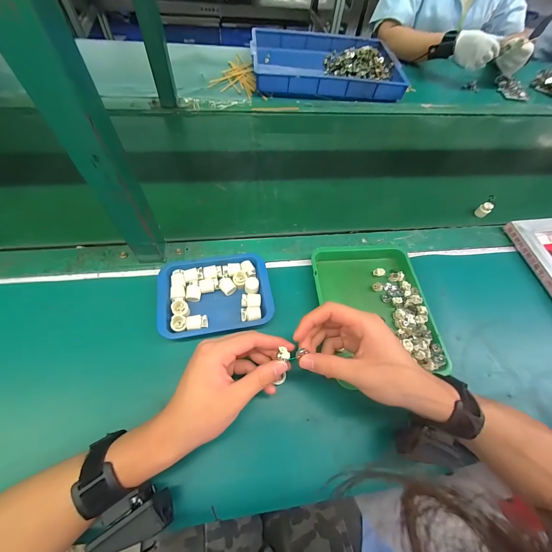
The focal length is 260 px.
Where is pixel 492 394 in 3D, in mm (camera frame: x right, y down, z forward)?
(297, 163, 356)

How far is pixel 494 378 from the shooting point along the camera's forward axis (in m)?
0.36

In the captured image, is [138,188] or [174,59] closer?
[138,188]

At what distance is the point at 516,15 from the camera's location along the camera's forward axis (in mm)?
803

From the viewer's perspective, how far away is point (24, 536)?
243 millimetres

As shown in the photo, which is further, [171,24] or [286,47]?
[171,24]

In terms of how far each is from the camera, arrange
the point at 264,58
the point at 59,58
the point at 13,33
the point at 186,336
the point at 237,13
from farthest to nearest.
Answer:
1. the point at 237,13
2. the point at 264,58
3. the point at 186,336
4. the point at 59,58
5. the point at 13,33

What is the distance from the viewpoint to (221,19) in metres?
1.41

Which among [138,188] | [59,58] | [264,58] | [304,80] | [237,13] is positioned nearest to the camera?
[59,58]

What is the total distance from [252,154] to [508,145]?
1.08 meters

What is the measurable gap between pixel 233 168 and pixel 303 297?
1.050 ft

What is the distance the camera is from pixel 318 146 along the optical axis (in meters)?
0.59

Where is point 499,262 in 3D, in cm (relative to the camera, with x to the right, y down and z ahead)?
(40.6, -2.4, 47.0)

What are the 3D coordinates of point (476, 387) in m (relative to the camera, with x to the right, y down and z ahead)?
(0.282, 0.157, 0.364)

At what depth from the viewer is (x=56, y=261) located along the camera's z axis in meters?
0.40

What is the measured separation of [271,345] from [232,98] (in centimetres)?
63.8

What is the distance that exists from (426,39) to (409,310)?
34.32 inches

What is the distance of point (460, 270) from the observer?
45.6 cm

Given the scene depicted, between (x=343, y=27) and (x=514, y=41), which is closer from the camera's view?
(x=514, y=41)

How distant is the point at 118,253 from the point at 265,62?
685mm

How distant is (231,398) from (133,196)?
0.815 ft

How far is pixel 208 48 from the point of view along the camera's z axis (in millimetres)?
757

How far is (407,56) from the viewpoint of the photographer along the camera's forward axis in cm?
80.9
